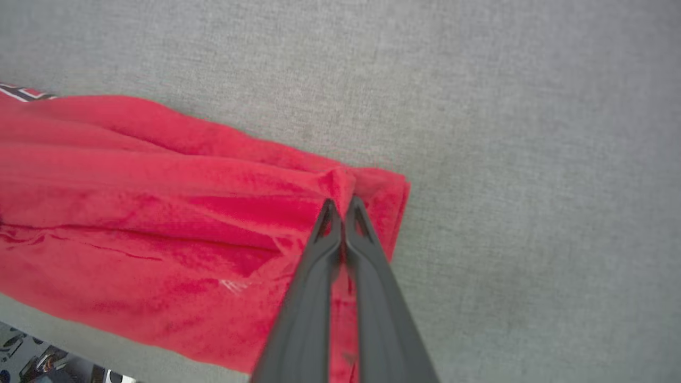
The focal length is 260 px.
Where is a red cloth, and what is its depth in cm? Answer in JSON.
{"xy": [133, 212], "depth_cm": 15.3}
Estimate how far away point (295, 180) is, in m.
0.131
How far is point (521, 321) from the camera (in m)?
0.147
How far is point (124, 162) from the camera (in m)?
0.138
